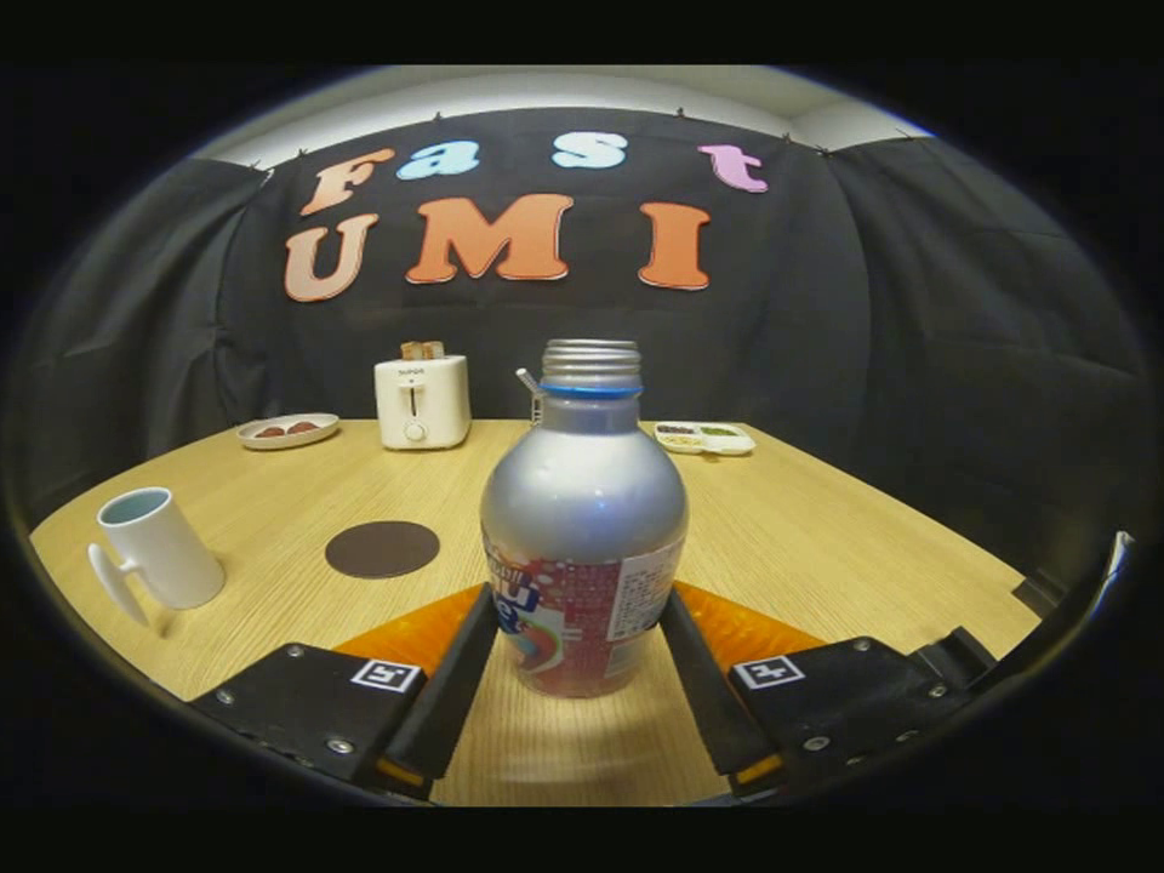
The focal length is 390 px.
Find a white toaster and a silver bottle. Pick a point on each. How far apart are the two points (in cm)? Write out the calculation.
White toaster: at (423, 400), depth ≈ 52.8 cm
Silver bottle: at (581, 508), depth ≈ 10.2 cm
Difference across the image ≈ 22.7 cm
Depth difference = 52.8 − 10.2 = 42.6 cm
Distance = √(difference across the image² + depth difference²) = √(22.7² + 42.6²) = 48.3 cm
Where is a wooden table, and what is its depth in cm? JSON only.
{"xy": [823, 535], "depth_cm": 29.3}
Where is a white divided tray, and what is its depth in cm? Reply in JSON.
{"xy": [703, 438], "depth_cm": 58.0}
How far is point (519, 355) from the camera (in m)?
0.808
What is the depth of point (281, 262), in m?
0.742
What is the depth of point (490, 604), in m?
0.136
